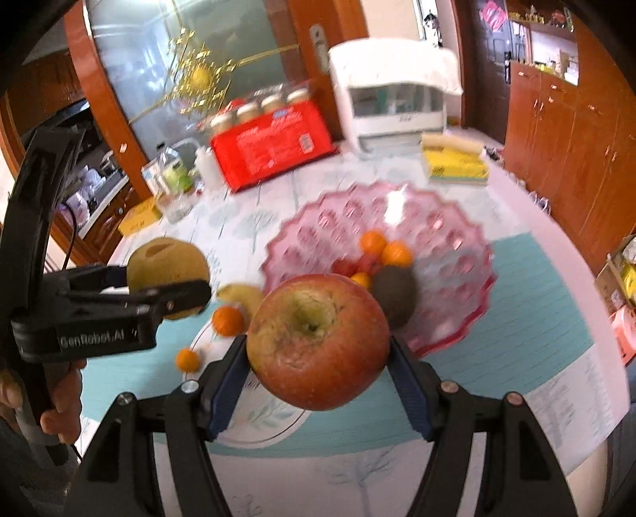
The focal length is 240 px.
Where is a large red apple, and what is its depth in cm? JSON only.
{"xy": [318, 333], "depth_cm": 9.0}
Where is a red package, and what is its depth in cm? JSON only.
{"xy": [261, 148], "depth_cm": 50.9}
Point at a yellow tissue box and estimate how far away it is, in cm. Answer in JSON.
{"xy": [144, 214], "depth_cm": 58.8}
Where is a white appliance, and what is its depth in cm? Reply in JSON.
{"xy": [392, 85], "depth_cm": 39.7}
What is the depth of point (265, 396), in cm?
25.3
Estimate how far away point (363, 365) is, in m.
0.088
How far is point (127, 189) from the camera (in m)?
1.343
